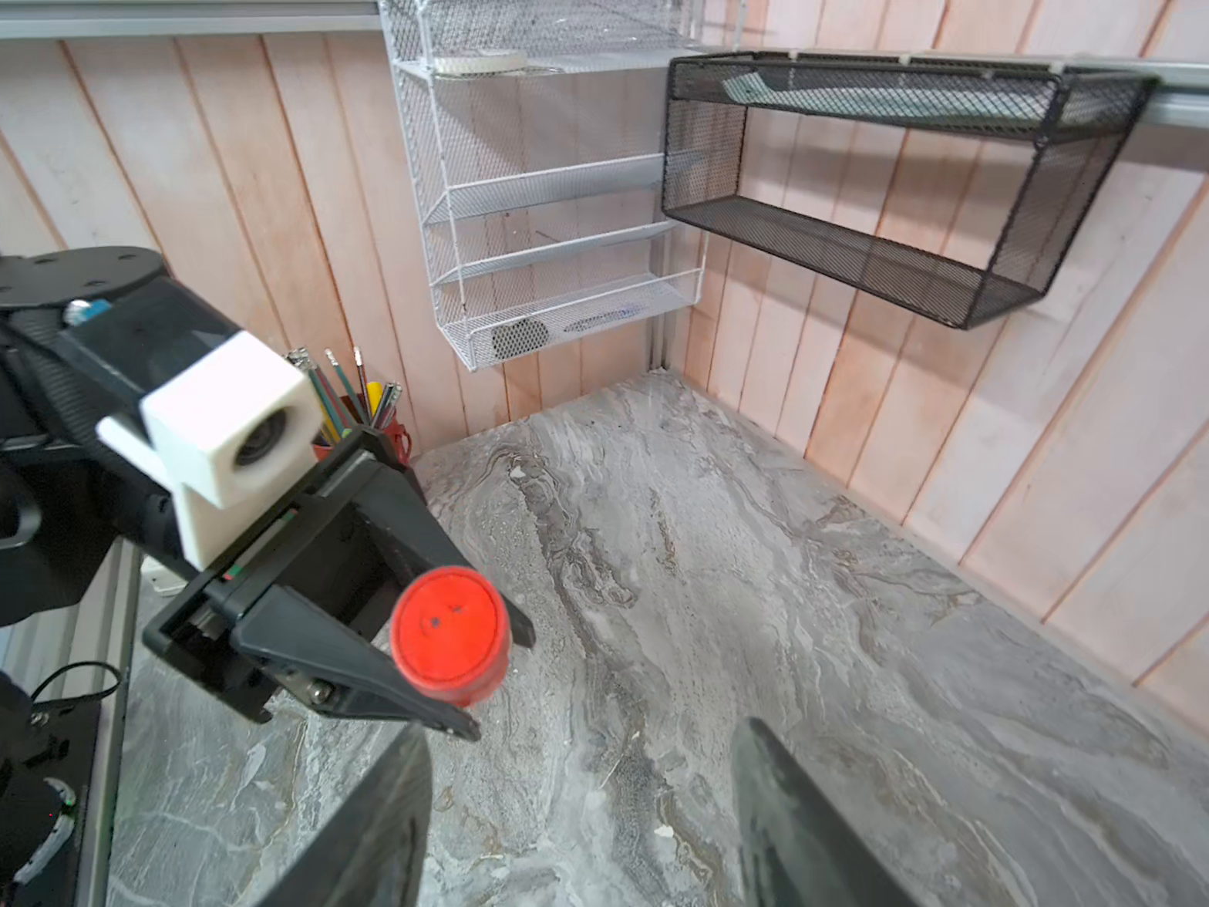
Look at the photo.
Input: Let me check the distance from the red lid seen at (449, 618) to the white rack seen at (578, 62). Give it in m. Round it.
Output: approx. 0.52 m
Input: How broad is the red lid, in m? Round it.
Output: approx. 0.03 m
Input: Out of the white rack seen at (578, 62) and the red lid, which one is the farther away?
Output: the white rack
